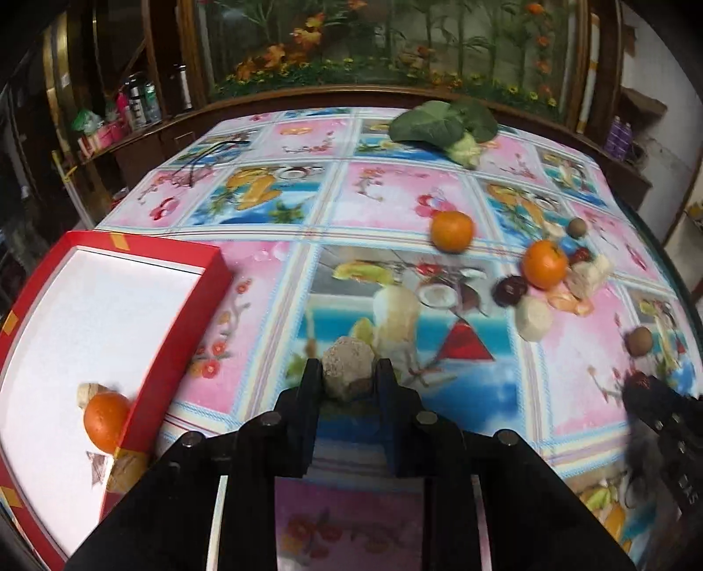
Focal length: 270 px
When pixel x=389, y=130 and the pale beige chunk seen at x=347, y=369 are compared by camera distance, the farther is pixel x=389, y=130.
When the red box seen at x=185, y=334 and pixel x=186, y=134 are compared by camera distance, the farther is pixel x=186, y=134.
When pixel x=273, y=318 and pixel x=323, y=433 are compared by camera distance, the farther is pixel x=273, y=318.
When pixel x=268, y=351 and pixel x=415, y=87 are compared by camera distance, the farther is pixel x=415, y=87.
